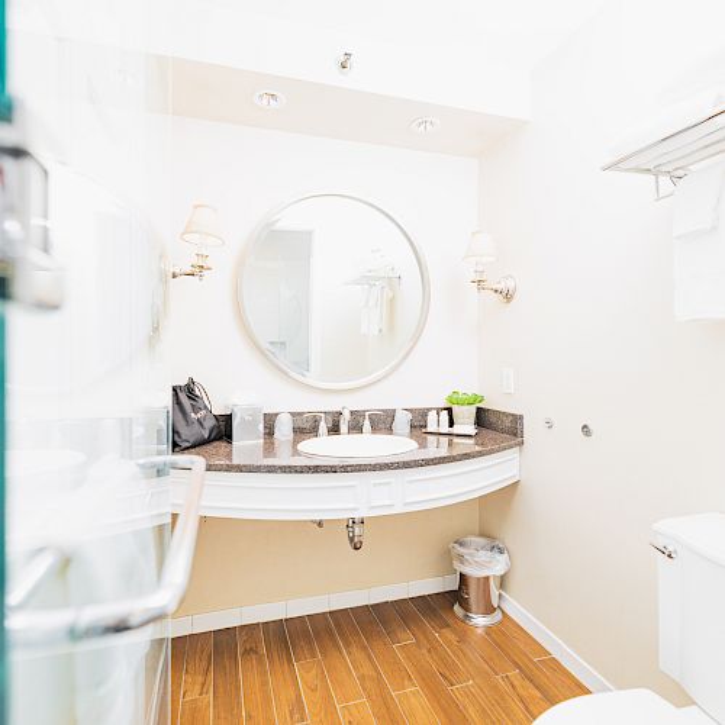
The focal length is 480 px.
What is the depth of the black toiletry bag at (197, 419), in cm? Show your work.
Endpoints: (191, 377), (191, 449)
Actual span ≈ 27.1 cm
Span in the image = 449 - 377 = 72 px
Distance from the camera = focal length * actual span / span in the image = 480 * 27.1 / 72 = 180.7 cm
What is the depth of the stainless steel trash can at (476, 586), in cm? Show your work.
Endpoints: (480, 535), (480, 626)
Actual span ≈ 39.5 cm
Span in the image = 626 - 535 = 91 px
Distance from the camera = focal length * actual span / span in the image = 480 * 39.5 / 91 = 208.4 cm
